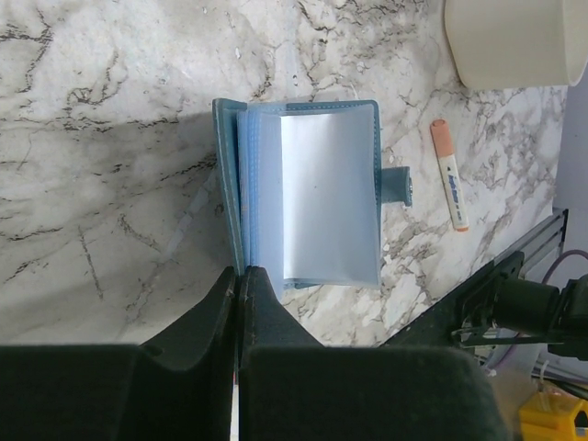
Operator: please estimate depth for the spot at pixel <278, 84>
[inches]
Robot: 8.2 in.
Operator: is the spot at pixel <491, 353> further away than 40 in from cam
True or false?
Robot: False
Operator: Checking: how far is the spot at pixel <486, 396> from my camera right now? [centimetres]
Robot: Estimated at 3.3 cm.
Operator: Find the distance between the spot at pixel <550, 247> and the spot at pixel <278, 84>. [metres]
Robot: My estimate is 0.650 m.
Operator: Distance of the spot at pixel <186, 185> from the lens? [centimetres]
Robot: Close to 17.7 cm.
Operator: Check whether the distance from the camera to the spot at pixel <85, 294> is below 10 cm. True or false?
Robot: False
